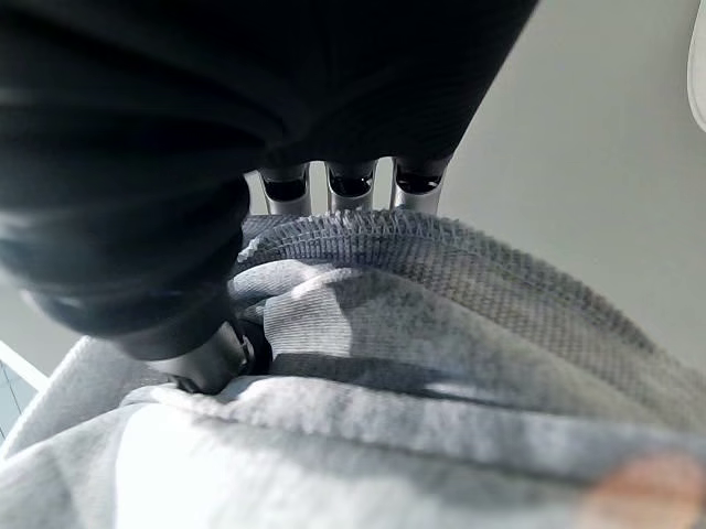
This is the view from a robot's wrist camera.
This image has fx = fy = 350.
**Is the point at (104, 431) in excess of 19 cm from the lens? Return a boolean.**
False

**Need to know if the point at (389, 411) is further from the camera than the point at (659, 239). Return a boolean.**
False

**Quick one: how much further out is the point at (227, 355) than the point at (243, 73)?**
Approx. 4 cm

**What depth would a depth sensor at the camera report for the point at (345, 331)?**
Approx. 9 cm

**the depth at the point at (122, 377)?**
Approx. 11 cm

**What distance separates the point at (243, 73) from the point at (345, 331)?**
Approx. 6 cm

